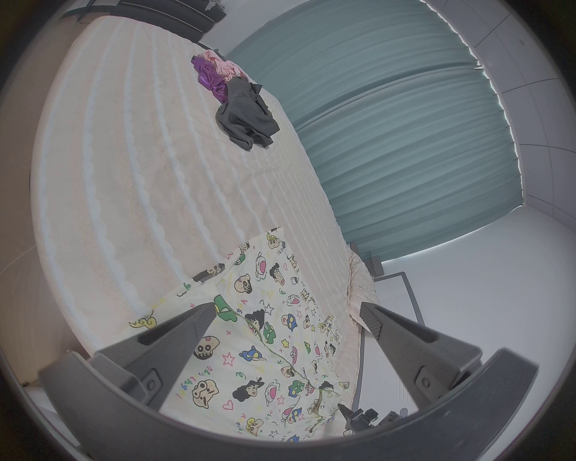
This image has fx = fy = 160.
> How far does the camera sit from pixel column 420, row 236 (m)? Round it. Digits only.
1.38
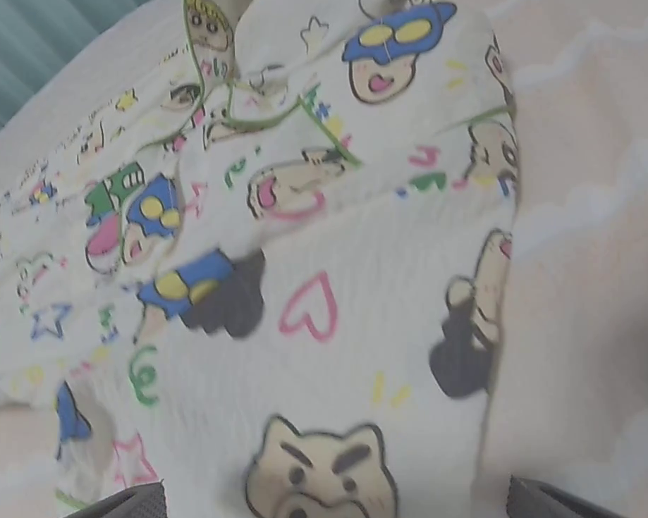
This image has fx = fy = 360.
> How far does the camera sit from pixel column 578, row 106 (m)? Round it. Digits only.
0.14
